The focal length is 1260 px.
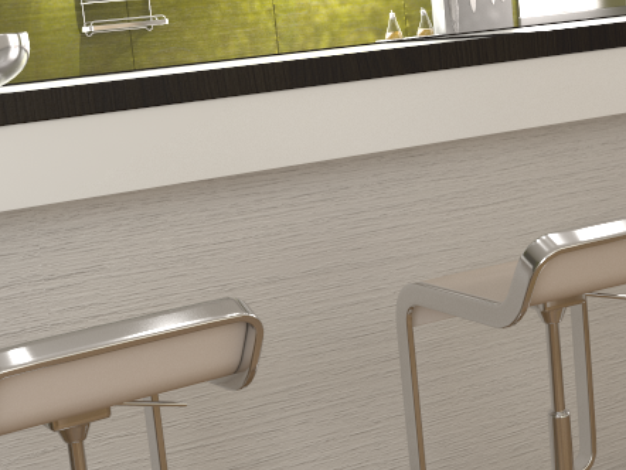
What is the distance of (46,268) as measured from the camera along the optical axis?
93.4 inches

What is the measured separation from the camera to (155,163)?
88.0 inches

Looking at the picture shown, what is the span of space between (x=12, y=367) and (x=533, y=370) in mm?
1700

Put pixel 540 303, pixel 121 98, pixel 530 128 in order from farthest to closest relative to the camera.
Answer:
pixel 530 128
pixel 121 98
pixel 540 303

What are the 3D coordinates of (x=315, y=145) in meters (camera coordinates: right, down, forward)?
(0.00, -0.17, 2.38)

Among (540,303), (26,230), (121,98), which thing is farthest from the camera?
(26,230)

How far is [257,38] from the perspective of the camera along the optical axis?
4272 millimetres

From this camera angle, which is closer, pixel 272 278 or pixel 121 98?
pixel 121 98

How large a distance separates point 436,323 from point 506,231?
270 millimetres

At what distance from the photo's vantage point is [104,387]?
1606 millimetres

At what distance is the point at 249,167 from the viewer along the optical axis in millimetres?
2320

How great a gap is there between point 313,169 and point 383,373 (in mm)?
481

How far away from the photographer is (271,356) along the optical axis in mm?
2610

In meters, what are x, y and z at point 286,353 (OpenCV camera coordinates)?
(-0.05, 0.25, 2.63)

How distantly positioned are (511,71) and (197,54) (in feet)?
5.97

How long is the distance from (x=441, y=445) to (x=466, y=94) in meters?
0.82

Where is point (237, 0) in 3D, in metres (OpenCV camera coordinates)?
(-0.25, -0.79, 4.22)

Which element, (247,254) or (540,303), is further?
(247,254)

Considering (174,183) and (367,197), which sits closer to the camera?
(174,183)

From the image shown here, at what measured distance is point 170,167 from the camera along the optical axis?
2248 millimetres

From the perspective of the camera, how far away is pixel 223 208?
8.29 ft

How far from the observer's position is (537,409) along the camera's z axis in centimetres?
295

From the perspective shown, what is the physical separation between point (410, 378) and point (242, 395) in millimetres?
483
